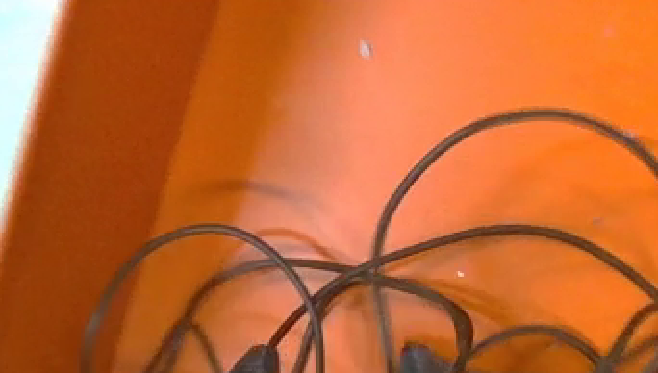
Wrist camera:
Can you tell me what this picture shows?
It shows looping dark cables with black connectors lying inside an orange container.
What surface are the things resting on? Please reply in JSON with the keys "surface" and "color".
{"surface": "inside of a container", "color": "orange"}
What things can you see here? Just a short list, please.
Dark cables, black connectors, an orange container
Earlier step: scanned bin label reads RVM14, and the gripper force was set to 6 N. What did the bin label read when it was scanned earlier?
The bin label read RVM14.
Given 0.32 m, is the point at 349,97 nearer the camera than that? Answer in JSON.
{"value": true}
